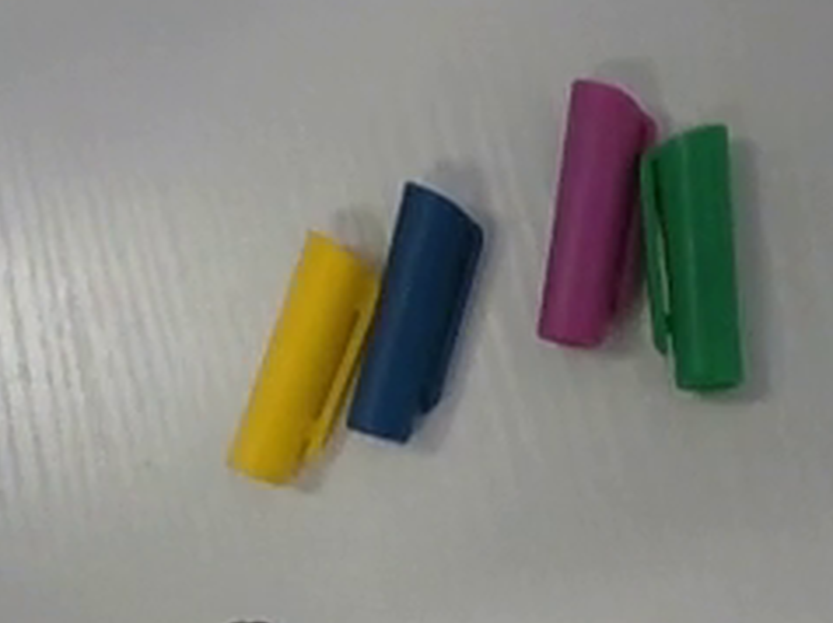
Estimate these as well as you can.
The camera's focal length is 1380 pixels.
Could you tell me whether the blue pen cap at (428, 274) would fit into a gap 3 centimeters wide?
yes
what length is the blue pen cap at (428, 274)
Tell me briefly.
That's around 4.0 centimeters.
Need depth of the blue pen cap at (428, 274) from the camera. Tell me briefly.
Its depth is about 22.5 centimeters.
